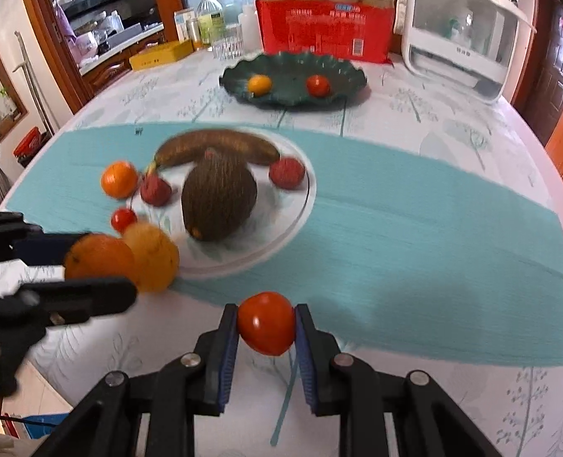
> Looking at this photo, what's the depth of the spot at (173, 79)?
45.6 cm
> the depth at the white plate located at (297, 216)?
22.4 cm
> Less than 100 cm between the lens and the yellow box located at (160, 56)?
Yes
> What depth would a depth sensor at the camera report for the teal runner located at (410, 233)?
20.9 cm
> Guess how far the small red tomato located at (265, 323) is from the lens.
10.1 cm
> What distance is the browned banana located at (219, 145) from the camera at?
25.1 cm
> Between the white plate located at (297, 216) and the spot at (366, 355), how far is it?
12.8 cm
